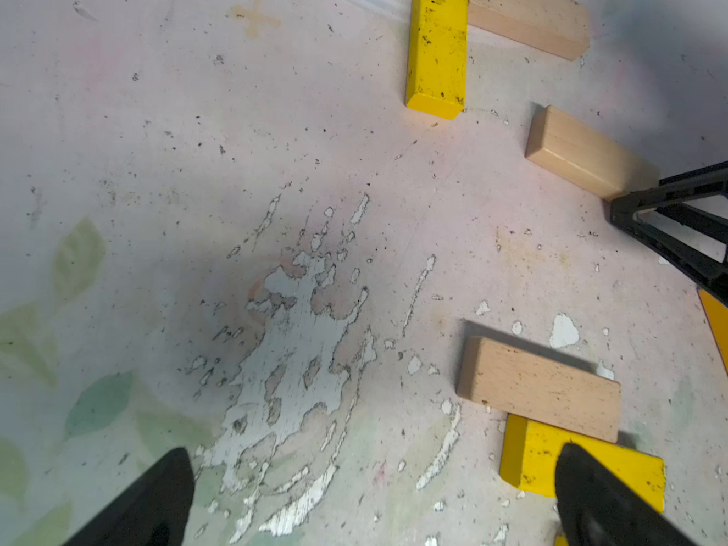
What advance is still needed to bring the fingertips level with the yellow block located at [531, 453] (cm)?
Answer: 5cm
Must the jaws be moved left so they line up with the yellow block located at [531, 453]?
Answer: nope
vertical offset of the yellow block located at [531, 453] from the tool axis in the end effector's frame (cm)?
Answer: down: 8cm
